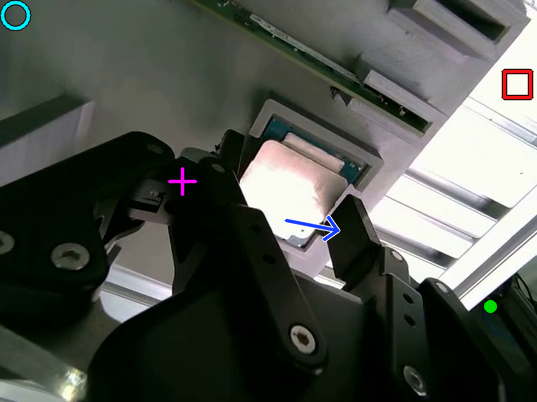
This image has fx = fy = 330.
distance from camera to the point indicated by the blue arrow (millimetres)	143
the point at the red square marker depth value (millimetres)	141
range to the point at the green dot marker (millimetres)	891
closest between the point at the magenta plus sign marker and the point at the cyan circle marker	point at the magenta plus sign marker
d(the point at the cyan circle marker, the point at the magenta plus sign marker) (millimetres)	103
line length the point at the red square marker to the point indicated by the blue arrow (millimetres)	100
